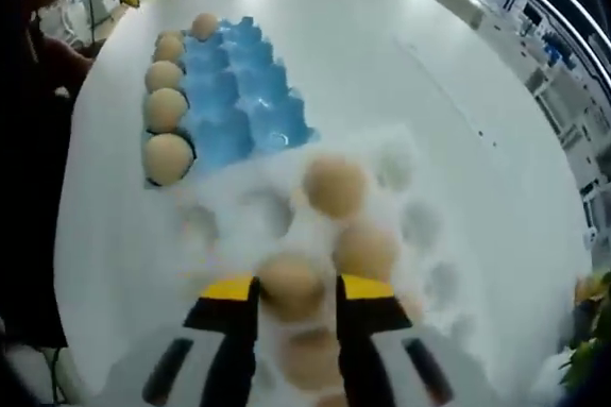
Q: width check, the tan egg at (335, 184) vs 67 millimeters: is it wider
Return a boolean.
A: False
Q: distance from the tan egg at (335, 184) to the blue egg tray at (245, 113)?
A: In the real scene, the tan egg at (335, 184) and the blue egg tray at (245, 113) are separated by 91 millimeters, point to point.
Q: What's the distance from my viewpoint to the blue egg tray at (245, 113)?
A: The camera sees the blue egg tray at (245, 113) at a depth of 171 millimeters.
